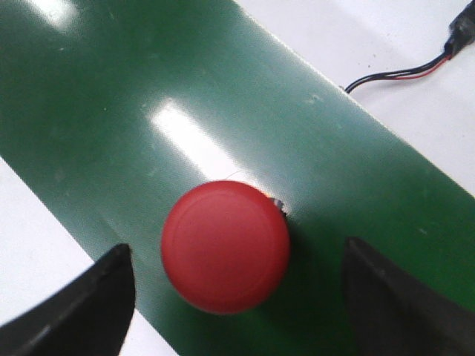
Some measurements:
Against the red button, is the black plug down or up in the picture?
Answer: Up.
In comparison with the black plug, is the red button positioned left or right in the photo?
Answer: Left.
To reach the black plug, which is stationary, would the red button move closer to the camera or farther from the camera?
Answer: Farther.
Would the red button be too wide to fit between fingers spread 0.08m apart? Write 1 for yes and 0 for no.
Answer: 0
